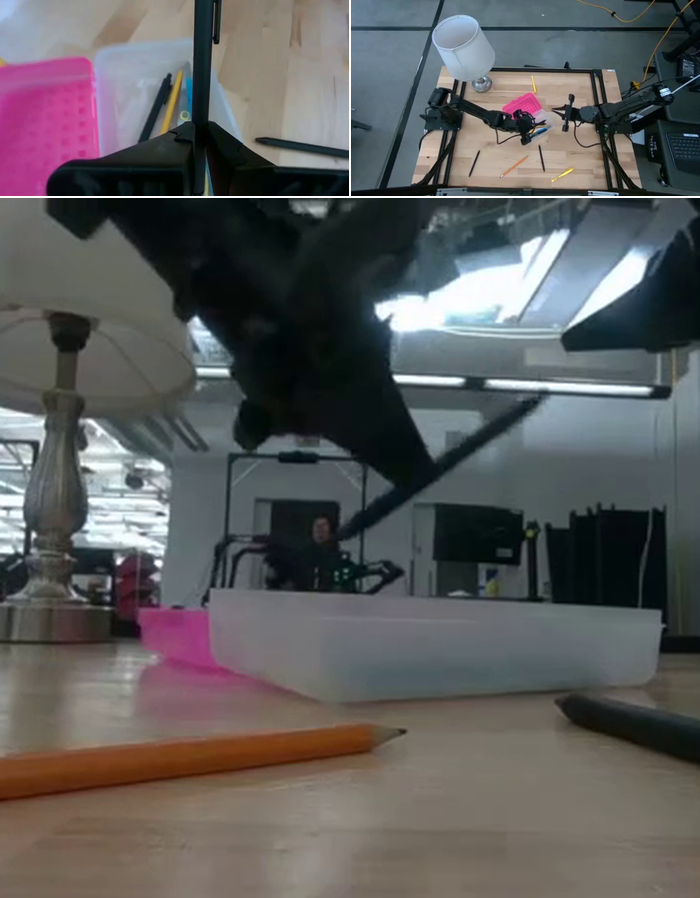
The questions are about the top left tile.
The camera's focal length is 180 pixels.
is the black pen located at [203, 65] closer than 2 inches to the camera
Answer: no
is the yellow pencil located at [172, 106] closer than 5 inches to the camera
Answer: no
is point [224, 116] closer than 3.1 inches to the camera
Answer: no
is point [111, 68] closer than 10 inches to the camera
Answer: yes
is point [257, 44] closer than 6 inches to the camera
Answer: no
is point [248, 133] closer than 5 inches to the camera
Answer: no
